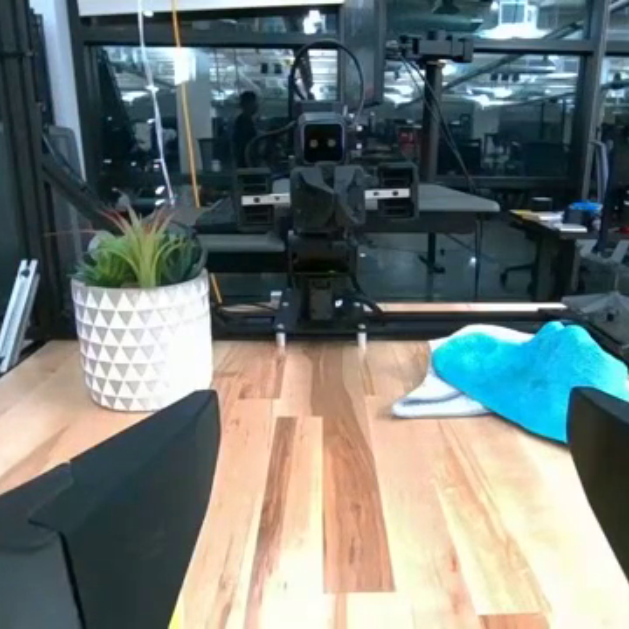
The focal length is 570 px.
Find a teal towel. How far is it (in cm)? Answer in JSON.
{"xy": [519, 376], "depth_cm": 53.5}
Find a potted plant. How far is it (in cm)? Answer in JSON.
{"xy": [138, 282], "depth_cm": 51.7}
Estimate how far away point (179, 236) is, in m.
0.545
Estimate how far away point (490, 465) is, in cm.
46.3
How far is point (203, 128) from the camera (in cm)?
296.4
